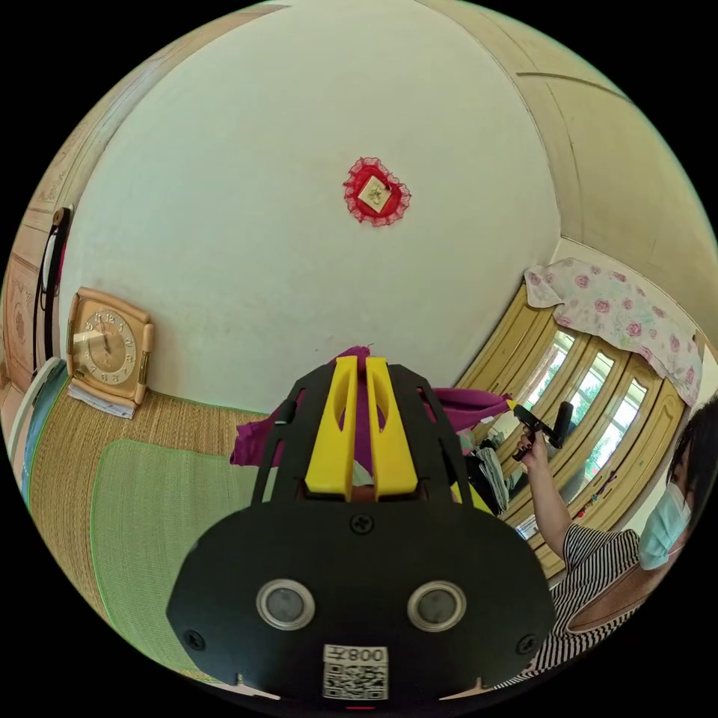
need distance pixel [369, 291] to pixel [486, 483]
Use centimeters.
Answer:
Roughly 140.1 centimeters in a straight line.
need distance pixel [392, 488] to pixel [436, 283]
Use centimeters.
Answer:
Roughly 131.7 centimeters in a straight line.
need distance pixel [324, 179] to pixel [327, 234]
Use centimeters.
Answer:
Roughly 23.1 centimeters in a straight line.
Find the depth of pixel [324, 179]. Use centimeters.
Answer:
About 62.2 centimeters.
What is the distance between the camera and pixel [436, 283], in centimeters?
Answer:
117.8 centimeters from the camera.
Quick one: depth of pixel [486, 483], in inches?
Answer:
Roughly 44.2 inches from the viewpoint.
